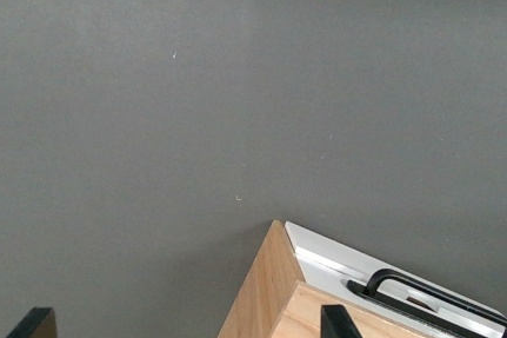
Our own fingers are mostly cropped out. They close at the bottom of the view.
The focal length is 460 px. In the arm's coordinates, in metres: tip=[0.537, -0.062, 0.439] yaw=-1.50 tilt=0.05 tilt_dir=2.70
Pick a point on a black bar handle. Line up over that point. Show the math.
Black bar handle: at (381, 276)
Spot straight below the gripper: (220, 165)
Error right in the picture: about 0.168 m
Error up in the picture: about -0.098 m
Picture right, in the arm's axes = (cos(yaw), sin(yaw)) = (cos(-1.50), sin(-1.50)) = (0.071, -0.997)
Picture up, in the arm's axes = (-sin(yaw), cos(yaw)) = (0.997, 0.071)
Move = error right * picture right + error up * picture up = 0.168 * (0.071, -0.997) + (-0.098) * (0.997, 0.071) = (-0.086, -0.174) m
Target = tip + move = (0.537, -0.062) + (-0.086, -0.174) = (0.451, -0.236) m
Length of the move = sqrt((-0.086)^2 + (-0.174)^2) = 0.194 m
Lined up before the move (within 0.02 m)? 0.194 >= 0.02, so no
